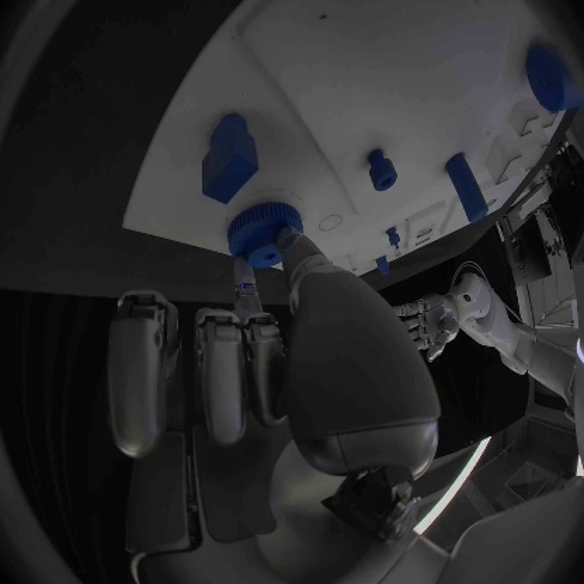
Estimate how far from the lens point (207, 148) is. In mm, please. Point (207, 148) sits about 77 mm away.
Checking: how far is the blue block at (229, 157) from my camera right now? In mm, please. I'd say 59 mm.
What distance separates the blue block at (229, 157) from point (379, 136)? In mm, please. Around 74 mm, point to point.
Point (201, 121) — depth? In mm, please. 64 mm or so.
What's the distance to point (379, 136) from the camera position? In mm, please. Close to 78 mm.
What distance is point (421, 153) from the camera at? In mm, please. Looks like 90 mm.
depth check: point (197, 228) beyond point (437, 308)? nope
If I'm looking through this camera, how far away is point (420, 250)? In mm, please. 352 mm, roughly.
